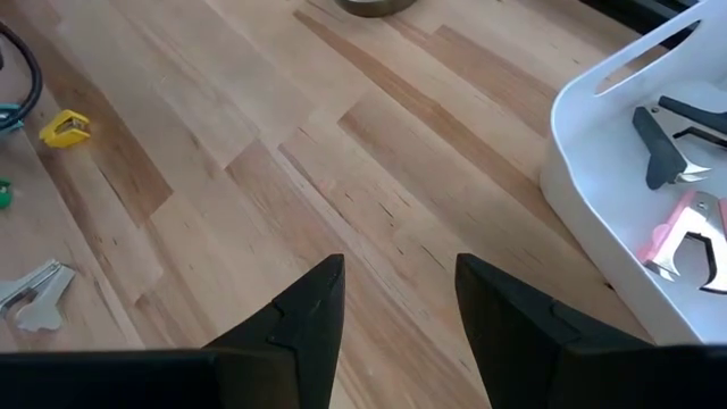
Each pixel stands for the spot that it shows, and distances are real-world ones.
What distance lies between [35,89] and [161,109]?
172 millimetres

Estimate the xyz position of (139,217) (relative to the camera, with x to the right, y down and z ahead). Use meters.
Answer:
(-0.196, 0.012, 0.309)

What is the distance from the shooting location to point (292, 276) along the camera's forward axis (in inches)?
10.31

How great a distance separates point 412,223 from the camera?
25.1 cm

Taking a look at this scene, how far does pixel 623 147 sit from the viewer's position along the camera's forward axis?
0.226 metres

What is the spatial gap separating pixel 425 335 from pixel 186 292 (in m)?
0.182

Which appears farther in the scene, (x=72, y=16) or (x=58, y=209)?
(x=72, y=16)

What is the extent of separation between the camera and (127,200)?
0.316m

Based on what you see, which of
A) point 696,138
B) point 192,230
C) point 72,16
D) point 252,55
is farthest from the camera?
point 72,16

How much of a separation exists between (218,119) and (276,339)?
295 millimetres

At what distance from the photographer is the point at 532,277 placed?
0.224 meters

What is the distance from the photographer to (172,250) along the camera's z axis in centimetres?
29.2

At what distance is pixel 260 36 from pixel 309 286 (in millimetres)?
309

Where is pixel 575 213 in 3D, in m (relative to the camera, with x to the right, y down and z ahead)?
(0.110, 0.005, 0.196)

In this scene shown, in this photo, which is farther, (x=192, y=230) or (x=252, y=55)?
(x=252, y=55)

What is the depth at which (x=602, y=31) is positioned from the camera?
0.827 ft

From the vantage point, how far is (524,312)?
69mm

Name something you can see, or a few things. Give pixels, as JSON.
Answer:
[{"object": "white bin", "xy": [591, 194]}]
